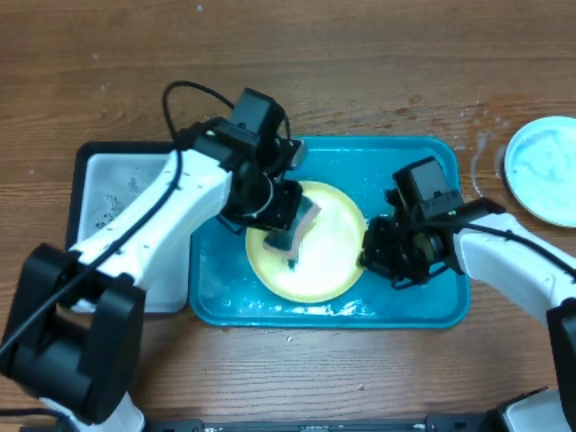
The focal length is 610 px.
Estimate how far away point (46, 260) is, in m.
0.453
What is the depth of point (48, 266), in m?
0.451
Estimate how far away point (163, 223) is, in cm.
51.3
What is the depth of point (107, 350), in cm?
44.3
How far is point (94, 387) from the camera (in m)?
0.451
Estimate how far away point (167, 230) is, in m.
0.512
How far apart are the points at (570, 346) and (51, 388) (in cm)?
38.8
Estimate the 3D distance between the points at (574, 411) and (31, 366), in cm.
42.2
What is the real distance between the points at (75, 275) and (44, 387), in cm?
8.7
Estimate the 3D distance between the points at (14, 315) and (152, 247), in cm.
11.5
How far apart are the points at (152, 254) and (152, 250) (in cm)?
0.3
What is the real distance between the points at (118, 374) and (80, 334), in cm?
4.6
